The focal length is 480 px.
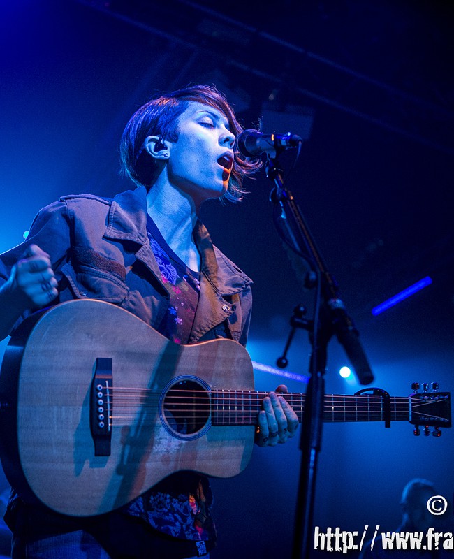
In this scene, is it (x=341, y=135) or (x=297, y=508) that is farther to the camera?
(x=341, y=135)

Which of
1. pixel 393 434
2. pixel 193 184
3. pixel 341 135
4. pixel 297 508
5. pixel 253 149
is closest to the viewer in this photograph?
pixel 297 508

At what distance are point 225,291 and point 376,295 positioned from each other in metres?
5.41

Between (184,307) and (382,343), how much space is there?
19.4 ft

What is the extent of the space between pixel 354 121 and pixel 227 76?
5.75ft

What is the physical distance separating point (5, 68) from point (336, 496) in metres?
7.44

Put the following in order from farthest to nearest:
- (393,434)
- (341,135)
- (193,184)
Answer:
1. (393,434)
2. (341,135)
3. (193,184)

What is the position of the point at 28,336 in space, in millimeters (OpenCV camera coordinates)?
(-744, 214, 1789)

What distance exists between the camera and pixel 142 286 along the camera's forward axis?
2.34 m

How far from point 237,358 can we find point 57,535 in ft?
3.49

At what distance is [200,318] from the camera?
2.43 m

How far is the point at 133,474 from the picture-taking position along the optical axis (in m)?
1.90

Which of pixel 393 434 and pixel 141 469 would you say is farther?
pixel 393 434

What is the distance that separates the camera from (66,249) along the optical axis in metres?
2.24

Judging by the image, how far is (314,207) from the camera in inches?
269

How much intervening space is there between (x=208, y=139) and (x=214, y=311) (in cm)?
100

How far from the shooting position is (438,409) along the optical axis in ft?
9.12

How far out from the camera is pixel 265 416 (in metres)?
2.35

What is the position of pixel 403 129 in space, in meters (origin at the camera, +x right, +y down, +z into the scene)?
(2.30, -1.95, 6.21)

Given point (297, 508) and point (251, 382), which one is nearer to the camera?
point (297, 508)

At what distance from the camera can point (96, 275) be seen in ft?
7.13

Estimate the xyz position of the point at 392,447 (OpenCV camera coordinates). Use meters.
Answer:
(2.58, 2.63, 7.45)

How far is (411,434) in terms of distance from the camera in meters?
7.42
